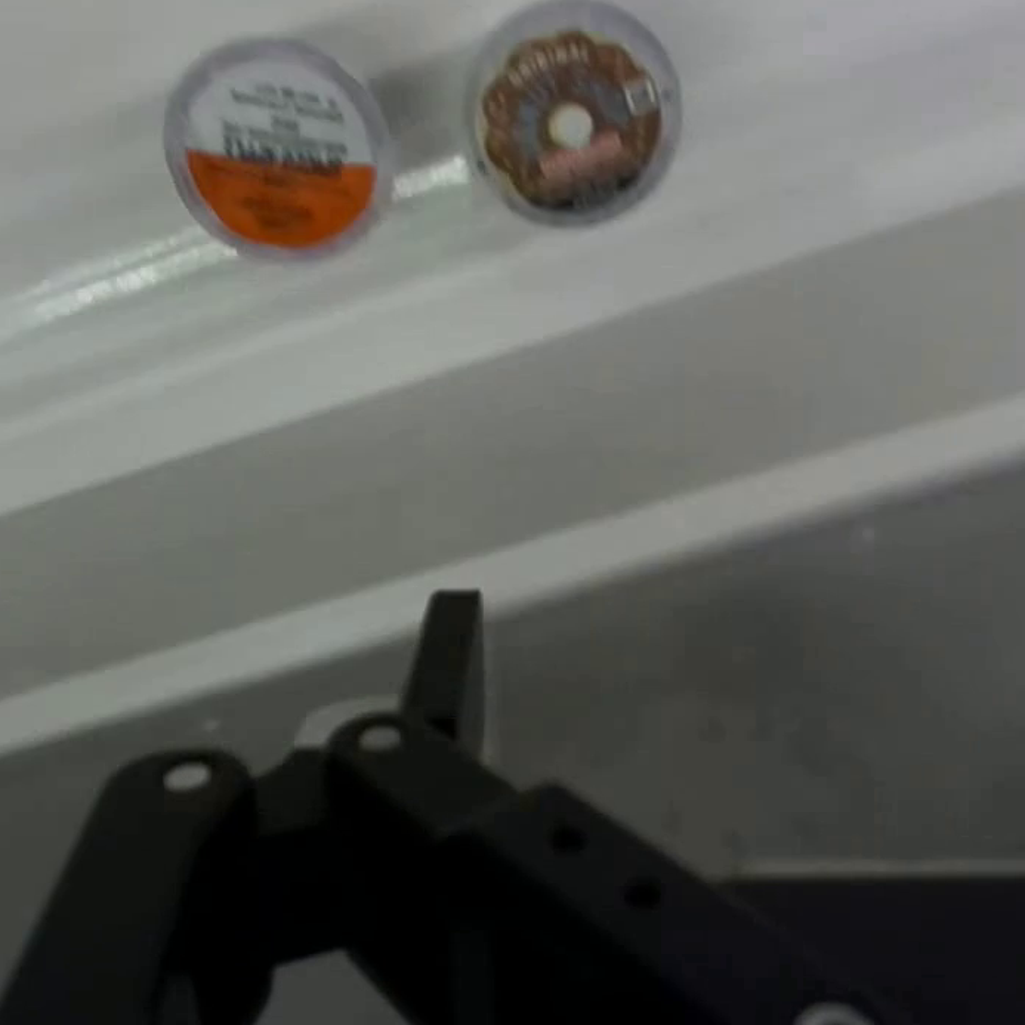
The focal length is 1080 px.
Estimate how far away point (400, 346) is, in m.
0.32
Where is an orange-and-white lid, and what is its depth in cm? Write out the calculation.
Position in the image: (280, 161)
Endpoints: (278, 40), (278, 256)
Size in the image = 256 - 40 = 216 px
Physical size ≈ 4.4 cm
Depth = focal length * physical size / size in the image = 1080 * 4.4 / 216 = 22.0 cm
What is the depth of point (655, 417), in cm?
30.2
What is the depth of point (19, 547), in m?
0.33
